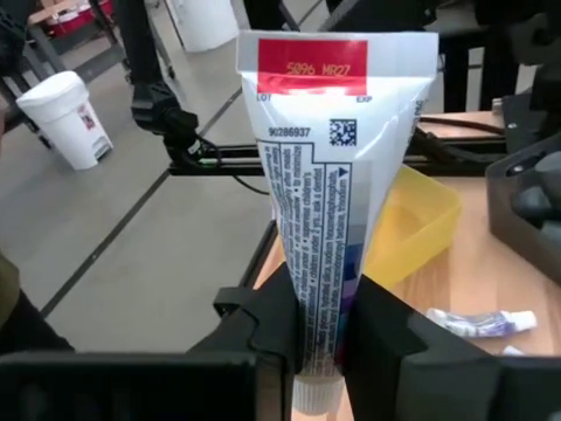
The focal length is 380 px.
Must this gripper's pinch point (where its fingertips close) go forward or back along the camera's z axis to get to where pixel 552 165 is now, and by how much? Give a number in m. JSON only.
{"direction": "forward", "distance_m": 0.259}

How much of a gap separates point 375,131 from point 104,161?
3.296 metres

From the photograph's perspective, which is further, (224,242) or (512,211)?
(224,242)

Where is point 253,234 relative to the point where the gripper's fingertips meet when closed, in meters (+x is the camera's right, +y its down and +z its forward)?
(-0.149, 0.102, 1.817)

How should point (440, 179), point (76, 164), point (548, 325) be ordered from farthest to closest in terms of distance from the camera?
point (76, 164) > point (440, 179) > point (548, 325)

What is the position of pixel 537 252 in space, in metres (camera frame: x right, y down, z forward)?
(0.262, 0.042, 0.386)

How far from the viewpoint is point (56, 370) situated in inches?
1.36

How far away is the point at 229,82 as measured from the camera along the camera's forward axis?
346.3 cm

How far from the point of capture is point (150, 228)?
2.183 metres

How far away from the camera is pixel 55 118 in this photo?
266.8 centimetres

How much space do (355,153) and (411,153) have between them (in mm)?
540

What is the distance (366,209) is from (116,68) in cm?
560.6

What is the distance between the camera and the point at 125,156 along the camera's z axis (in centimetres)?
300.3

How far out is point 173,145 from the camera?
2.334ft

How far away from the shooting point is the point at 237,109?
3042 mm

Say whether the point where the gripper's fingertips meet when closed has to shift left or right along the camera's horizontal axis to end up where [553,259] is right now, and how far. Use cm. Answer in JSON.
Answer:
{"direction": "right", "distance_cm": 25.6}

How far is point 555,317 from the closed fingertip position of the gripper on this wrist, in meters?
0.370

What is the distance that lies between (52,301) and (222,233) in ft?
3.042

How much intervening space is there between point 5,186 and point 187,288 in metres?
2.398

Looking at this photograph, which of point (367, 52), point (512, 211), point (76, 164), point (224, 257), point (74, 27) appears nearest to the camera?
point (367, 52)

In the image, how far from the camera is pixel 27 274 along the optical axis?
2.143m

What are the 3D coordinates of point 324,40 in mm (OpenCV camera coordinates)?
(8, -30, 68)

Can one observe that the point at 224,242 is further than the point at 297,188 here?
Yes

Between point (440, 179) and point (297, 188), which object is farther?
point (440, 179)

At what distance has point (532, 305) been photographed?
378 millimetres

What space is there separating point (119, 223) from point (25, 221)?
85.0 cm

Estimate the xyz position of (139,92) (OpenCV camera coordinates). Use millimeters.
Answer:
(-246, -205, 661)
